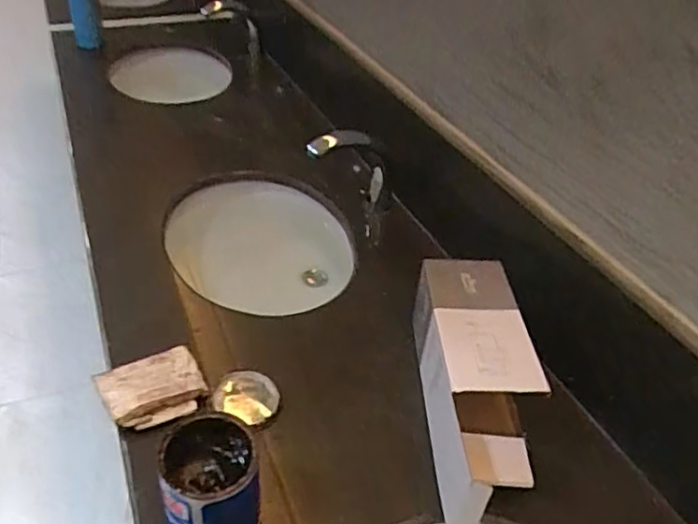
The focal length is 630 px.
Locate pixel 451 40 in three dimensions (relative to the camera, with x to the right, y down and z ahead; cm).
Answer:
(16.5, -35.5, 101.0)

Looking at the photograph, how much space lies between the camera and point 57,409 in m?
1.81

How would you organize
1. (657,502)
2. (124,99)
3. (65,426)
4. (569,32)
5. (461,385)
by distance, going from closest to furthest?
(461,385), (657,502), (569,32), (124,99), (65,426)

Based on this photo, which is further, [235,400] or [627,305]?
[627,305]

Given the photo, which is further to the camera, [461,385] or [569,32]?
[569,32]

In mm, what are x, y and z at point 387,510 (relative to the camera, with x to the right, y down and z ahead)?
(44, 288, 739)

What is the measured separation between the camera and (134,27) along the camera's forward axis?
2008 mm

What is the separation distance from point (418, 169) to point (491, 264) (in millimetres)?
346

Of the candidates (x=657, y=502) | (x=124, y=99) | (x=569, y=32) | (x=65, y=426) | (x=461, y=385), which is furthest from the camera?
(x=65, y=426)

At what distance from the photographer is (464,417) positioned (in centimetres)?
77.0

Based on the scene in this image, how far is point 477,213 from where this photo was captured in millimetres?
1238

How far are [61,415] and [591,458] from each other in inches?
59.92

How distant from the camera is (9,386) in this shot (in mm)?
1790

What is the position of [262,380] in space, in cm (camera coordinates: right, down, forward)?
(-12.1, 16.4, 86.7)

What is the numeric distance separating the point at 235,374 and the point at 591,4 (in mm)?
721

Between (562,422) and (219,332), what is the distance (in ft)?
1.70

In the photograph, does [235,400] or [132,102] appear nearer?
[235,400]

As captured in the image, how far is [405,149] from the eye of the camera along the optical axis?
1158 millimetres

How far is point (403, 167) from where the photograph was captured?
117.9cm

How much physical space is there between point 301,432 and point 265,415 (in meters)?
0.05

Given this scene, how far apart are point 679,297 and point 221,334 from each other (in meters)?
0.62

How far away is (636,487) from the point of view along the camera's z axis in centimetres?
82.2

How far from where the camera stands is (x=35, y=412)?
1.78 metres
